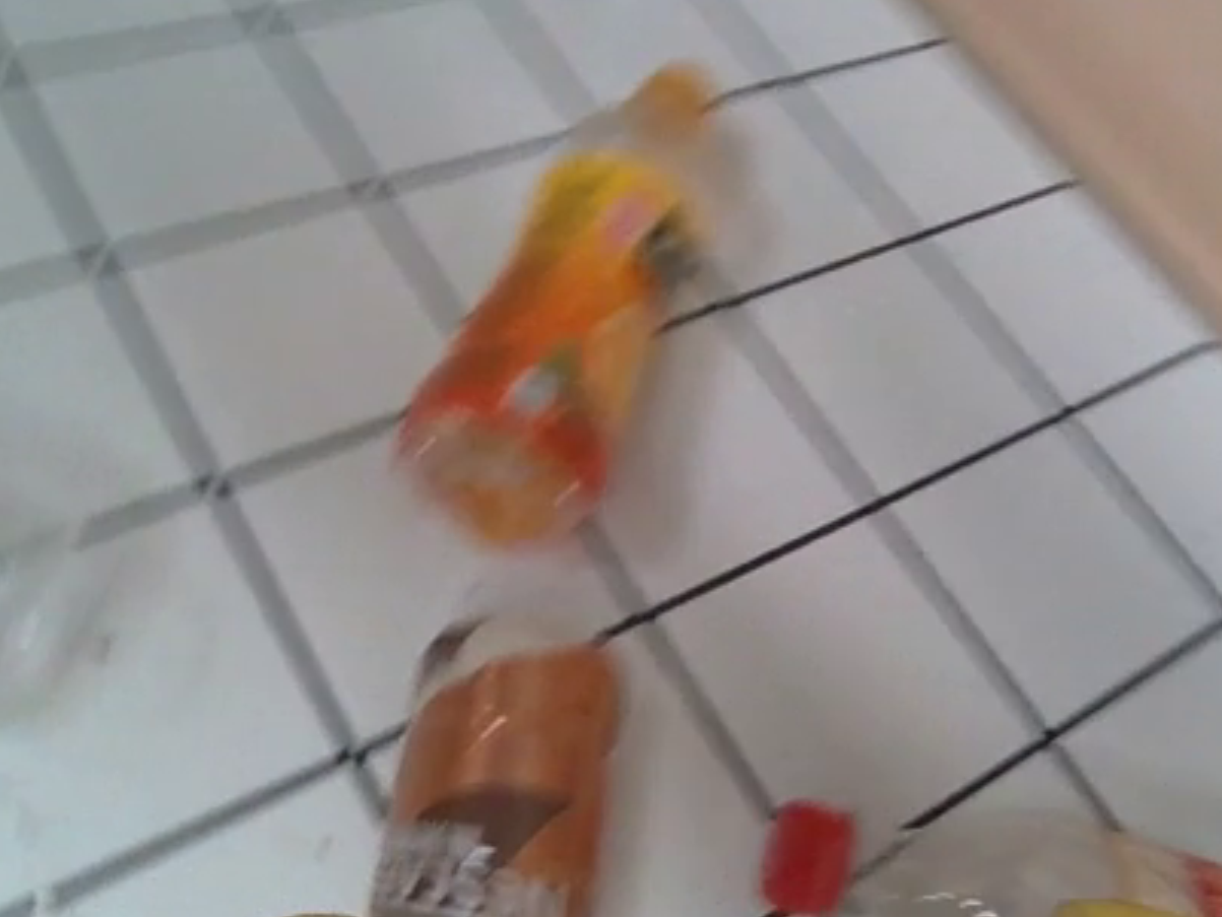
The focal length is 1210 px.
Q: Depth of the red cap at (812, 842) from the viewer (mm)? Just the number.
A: 322
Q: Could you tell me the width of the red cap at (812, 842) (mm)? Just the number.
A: 24
